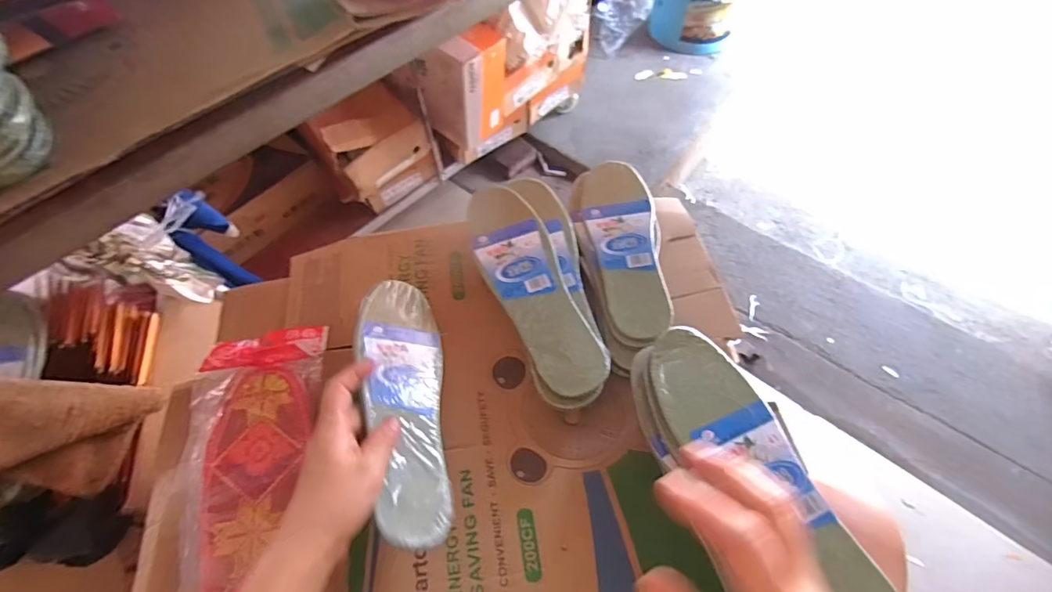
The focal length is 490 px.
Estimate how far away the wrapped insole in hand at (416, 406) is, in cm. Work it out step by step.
Opposite edges: (394, 280), (411, 549)
True size ≈ 23.4 cm
Size in the image = sqrt((411 - 394)^2 + (549 - 280)^2) = 270 px
Distance = focal length * true size / size in the image = 490 * 23.4 / 270 = 42.5 cm
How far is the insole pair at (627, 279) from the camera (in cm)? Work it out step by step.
Opposite edges: (584, 172), (627, 373)
True size ≈ 21.4 cm
Size in the image = sqrt((627 - 584)^2 + (373 - 172)^2) = 206 px
Distance = focal length * true size / size in the image = 490 * 21.4 / 206 = 50.9 cm
